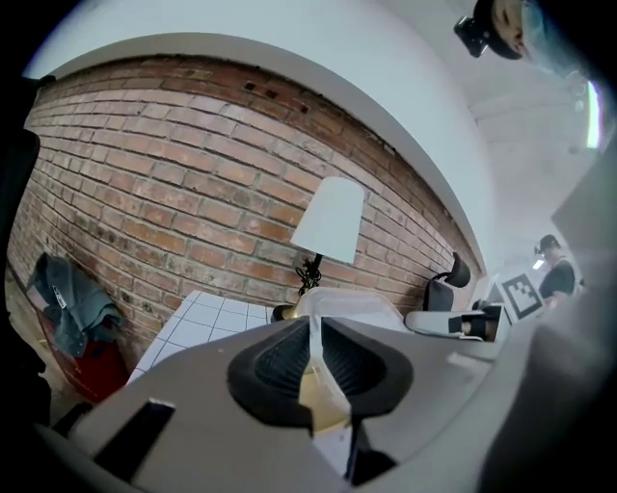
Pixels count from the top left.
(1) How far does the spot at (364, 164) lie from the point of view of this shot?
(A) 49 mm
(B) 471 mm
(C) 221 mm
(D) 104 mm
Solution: (B) 471 mm
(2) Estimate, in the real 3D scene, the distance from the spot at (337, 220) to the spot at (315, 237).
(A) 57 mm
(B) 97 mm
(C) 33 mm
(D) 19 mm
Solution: (A) 57 mm
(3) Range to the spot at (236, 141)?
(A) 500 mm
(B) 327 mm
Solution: (B) 327 mm
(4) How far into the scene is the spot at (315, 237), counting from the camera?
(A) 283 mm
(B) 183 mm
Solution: (A) 283 mm
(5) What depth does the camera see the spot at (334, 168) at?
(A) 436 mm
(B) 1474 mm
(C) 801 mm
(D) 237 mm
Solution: (A) 436 mm
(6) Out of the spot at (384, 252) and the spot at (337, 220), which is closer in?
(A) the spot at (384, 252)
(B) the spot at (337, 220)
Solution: (B) the spot at (337, 220)
